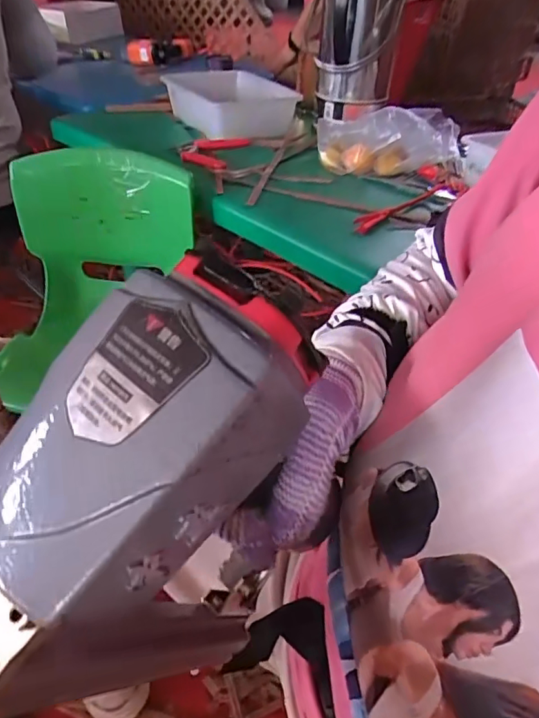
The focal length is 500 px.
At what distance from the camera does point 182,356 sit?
130 mm

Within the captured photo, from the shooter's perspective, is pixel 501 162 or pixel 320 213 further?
pixel 320 213

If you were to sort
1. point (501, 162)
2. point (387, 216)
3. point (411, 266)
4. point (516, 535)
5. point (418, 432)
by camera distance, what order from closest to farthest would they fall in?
1. point (516, 535)
2. point (418, 432)
3. point (501, 162)
4. point (411, 266)
5. point (387, 216)

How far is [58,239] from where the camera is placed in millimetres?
870

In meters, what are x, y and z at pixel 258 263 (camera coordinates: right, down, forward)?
(-0.030, -0.275, 1.472)

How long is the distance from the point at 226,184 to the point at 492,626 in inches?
31.89

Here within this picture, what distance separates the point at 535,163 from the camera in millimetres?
237

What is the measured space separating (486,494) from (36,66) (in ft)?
5.051

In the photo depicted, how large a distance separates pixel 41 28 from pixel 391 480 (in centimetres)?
153.4

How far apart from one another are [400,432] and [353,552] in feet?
0.211

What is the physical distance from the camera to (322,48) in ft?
3.440

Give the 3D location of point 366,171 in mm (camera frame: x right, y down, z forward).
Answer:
(167, -320, 877)

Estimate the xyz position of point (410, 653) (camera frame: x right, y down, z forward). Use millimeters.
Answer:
(56, 118, 195)

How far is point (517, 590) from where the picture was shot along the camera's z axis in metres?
0.168

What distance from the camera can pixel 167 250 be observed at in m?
0.932

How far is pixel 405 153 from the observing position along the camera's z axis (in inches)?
34.37

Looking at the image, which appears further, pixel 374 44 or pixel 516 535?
pixel 374 44

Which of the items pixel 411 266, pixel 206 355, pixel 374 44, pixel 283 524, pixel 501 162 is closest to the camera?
pixel 206 355

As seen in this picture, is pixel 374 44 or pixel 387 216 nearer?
pixel 387 216

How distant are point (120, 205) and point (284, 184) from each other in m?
0.268

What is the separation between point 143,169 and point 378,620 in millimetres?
741

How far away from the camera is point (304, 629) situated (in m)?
0.311

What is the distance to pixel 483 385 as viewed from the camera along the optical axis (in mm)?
200
